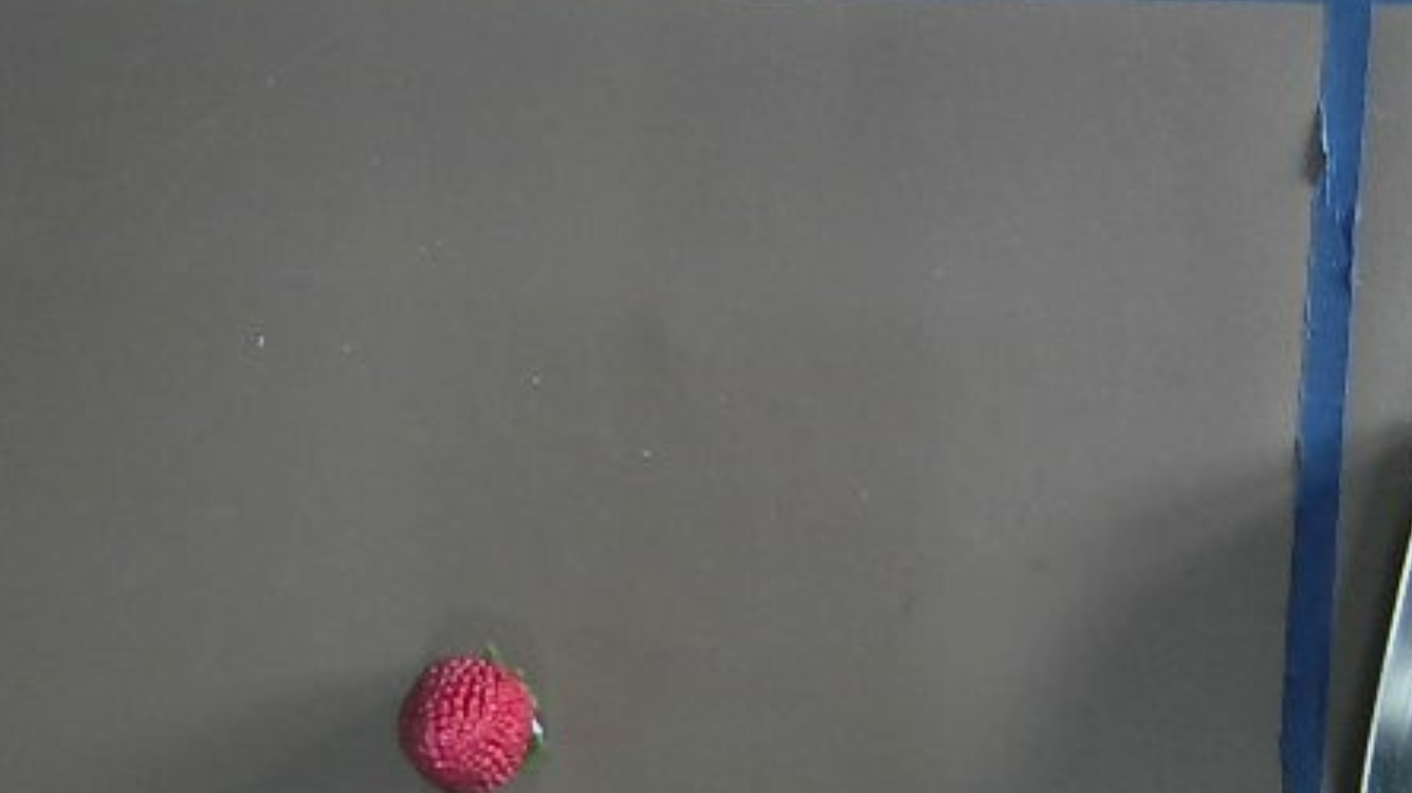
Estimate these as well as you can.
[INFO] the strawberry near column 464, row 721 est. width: 3.2 centimetres
